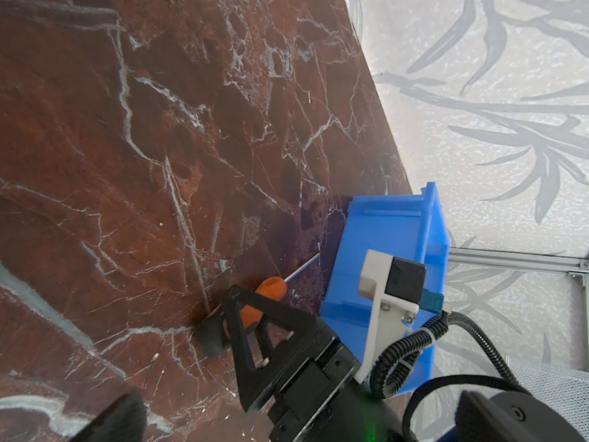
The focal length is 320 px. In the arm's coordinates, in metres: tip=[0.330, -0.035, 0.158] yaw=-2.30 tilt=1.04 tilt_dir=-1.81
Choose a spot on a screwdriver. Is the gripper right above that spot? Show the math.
Screwdriver: pixel (213, 342)
Going straight down, the gripper lands at: (67, 319)
Offset right in the image ≈ 0.098 m
Offset up in the image ≈ -0.042 m
Image right, in the arm's axes = (cos(yaw), sin(yaw)) = (cos(-2.30), sin(-2.30)) = (-0.666, -0.746)
Image up, in the arm's axes = (-sin(yaw), cos(yaw)) = (0.746, -0.666)
Move = offset right × image right + offset up × image up = 0.098 × (-0.666, -0.746) + (-0.042) × (0.746, -0.666) = (-0.097, -0.045) m
New position = tip + move = (0.330, -0.035) + (-0.097, -0.045) = (0.233, -0.080) m
Length of the move = √((-0.097)² + (-0.045)²) = 0.107 m
Lined up (within 0.02 m)? 0.107 ≥ 0.02, so no
